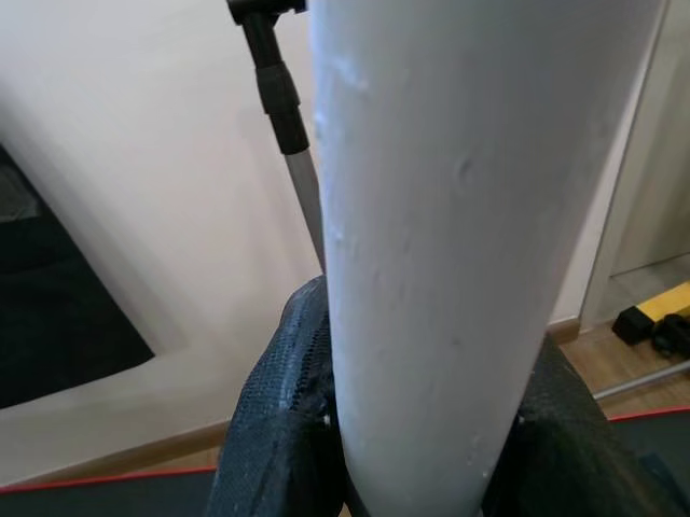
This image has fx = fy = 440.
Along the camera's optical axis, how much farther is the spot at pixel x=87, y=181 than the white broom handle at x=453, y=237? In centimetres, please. 41.1 cm.
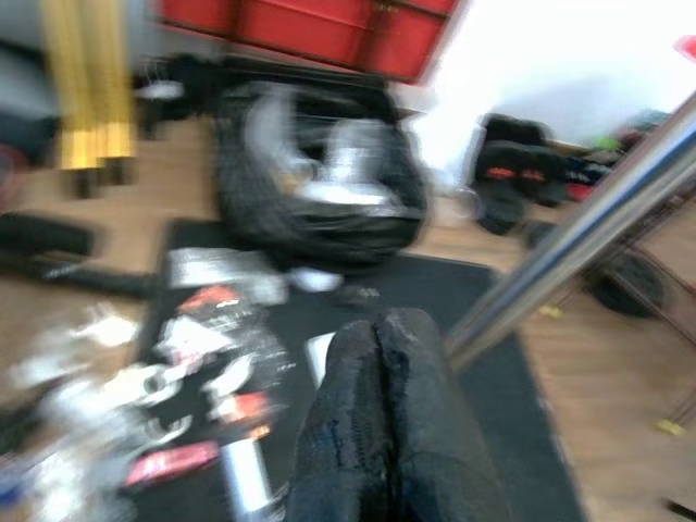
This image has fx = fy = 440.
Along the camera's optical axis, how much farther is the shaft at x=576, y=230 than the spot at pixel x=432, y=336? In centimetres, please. 8.8 cm.
